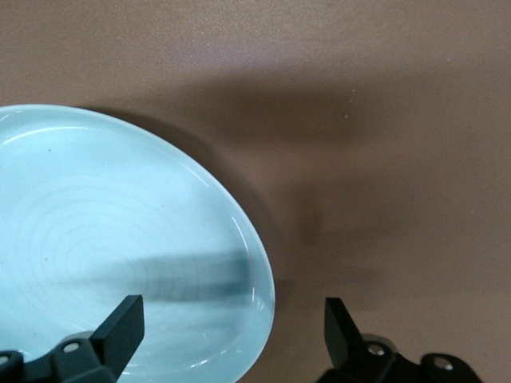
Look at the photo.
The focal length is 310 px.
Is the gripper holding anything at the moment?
No, its jaws are open and nothing is held between them.
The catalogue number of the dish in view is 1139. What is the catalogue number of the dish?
The dish's catalogue number is 1139.
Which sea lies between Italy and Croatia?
The Adriatic Sea lies between Italy and Croatia.
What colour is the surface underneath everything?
Brown
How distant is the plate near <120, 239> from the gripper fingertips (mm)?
70 millimeters
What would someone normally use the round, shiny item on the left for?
It is normally used for serving or eating food.
